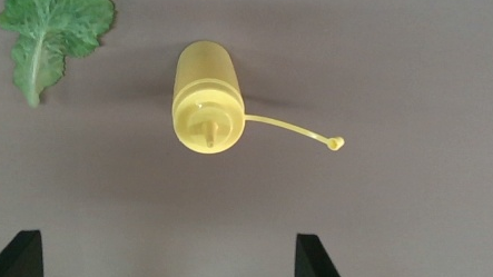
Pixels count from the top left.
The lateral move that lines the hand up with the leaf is 0.146 m left.
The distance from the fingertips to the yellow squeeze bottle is 0.201 m.
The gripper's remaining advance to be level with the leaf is 0.334 m.
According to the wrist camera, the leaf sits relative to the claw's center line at 0.112 m up.
